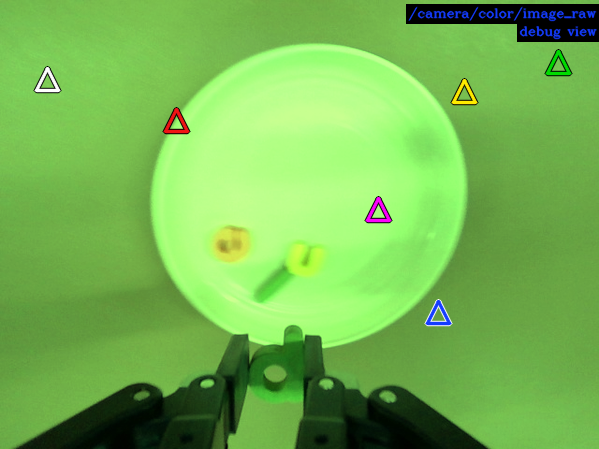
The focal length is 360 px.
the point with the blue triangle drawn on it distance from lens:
29.7cm
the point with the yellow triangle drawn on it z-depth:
24.6cm
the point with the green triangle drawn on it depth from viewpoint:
24.8cm
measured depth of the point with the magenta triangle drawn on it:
25.9cm
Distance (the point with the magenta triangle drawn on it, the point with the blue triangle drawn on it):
10.8cm
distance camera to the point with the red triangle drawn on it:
22.7cm
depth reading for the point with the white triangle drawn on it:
21.0cm
